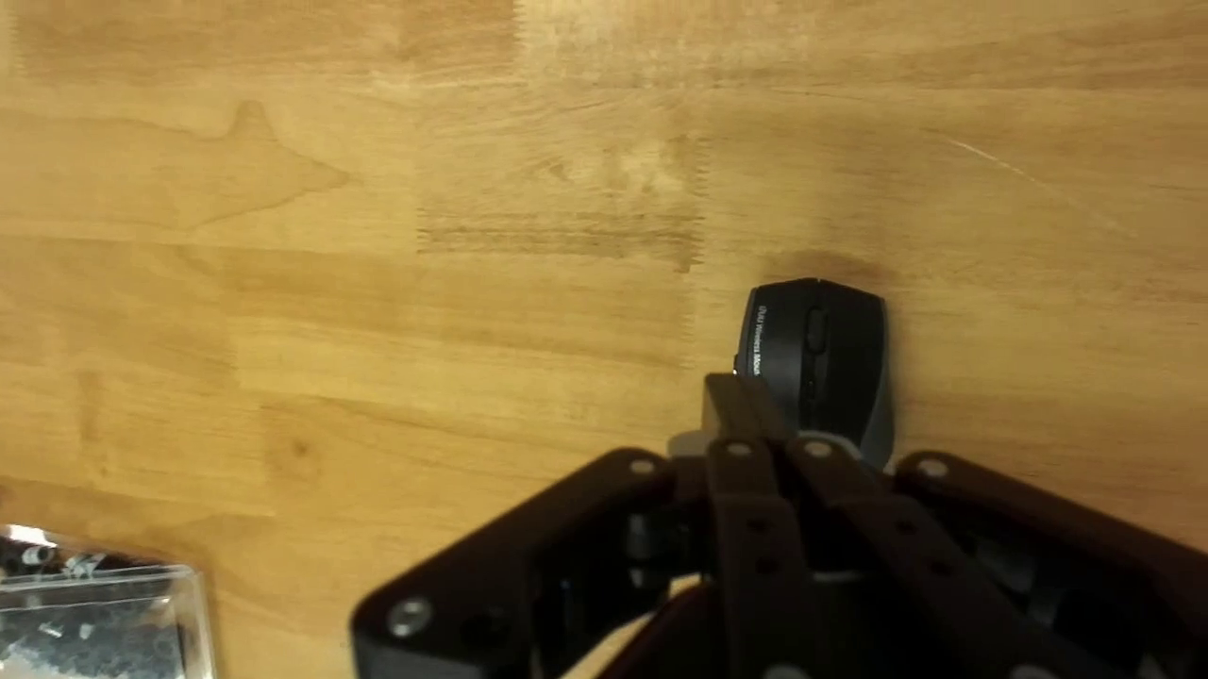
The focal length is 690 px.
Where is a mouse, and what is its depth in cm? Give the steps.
Position in the image: (854, 330)
Edge pixels: (738, 349), (891, 384)
Apparent span = sqrt((891 - 738)^2 + (384 - 349)^2) = 157 px
Real span ≈ 6.2 cm
Distance from the camera = focal length * real span / apparent span = 690 * 6.2 / 157 = 27.2 cm
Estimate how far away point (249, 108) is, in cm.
33.6
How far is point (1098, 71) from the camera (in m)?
0.25
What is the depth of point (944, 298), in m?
0.28
